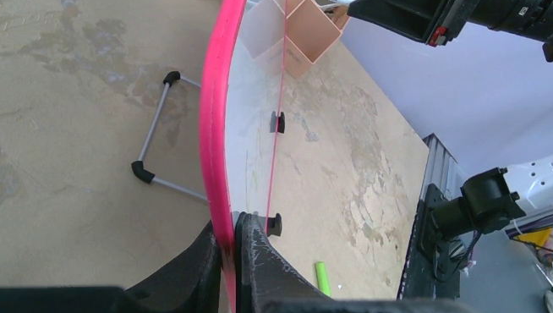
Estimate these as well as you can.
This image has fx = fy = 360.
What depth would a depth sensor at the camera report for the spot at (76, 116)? 33.3cm
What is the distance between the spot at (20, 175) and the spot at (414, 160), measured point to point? 71.9cm
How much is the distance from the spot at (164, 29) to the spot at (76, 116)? 19.3cm
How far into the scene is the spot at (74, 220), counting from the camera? 29.0cm
